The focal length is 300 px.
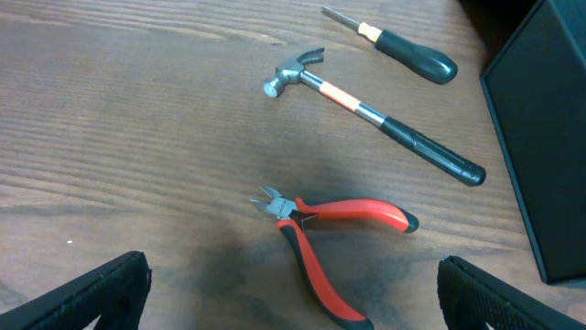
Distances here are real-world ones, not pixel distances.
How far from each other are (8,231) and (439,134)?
1.031ft

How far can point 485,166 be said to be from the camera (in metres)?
0.225

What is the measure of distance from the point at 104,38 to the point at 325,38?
0.215 metres

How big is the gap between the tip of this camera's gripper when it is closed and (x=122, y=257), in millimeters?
51

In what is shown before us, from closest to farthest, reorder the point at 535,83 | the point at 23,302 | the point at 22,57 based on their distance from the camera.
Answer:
the point at 23,302 → the point at 535,83 → the point at 22,57

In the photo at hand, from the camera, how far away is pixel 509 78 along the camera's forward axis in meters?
0.233

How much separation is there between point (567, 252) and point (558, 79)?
0.107 metres

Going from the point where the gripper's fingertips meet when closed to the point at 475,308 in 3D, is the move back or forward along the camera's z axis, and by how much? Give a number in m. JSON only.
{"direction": "back", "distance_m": 0.019}

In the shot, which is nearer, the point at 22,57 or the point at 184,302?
the point at 184,302

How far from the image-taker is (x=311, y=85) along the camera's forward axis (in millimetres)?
252

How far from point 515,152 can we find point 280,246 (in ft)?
0.610

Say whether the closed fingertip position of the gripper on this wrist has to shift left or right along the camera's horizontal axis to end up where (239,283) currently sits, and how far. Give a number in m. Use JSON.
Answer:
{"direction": "left", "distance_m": 0.033}

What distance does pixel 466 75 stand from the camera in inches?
10.73

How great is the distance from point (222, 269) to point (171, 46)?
21.7 cm

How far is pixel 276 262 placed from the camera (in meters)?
0.187

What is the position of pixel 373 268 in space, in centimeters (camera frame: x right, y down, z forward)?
(4.8, 6.4, 18.6)

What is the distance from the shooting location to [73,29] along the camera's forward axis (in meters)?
0.291

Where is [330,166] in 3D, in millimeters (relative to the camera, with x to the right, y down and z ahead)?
(25, 0, 222)

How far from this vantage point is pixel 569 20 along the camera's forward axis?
0.190 meters

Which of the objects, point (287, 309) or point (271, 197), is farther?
point (271, 197)

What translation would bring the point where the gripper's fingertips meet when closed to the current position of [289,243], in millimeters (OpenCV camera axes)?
(-3, 15, 92)

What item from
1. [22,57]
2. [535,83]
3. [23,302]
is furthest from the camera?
[22,57]

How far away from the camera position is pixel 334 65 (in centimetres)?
27.4

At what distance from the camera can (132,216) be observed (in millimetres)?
199

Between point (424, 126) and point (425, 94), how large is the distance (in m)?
0.036

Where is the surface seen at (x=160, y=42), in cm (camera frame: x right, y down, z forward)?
(-13.0, -11.8, 28.4)

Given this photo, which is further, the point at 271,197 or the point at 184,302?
the point at 271,197
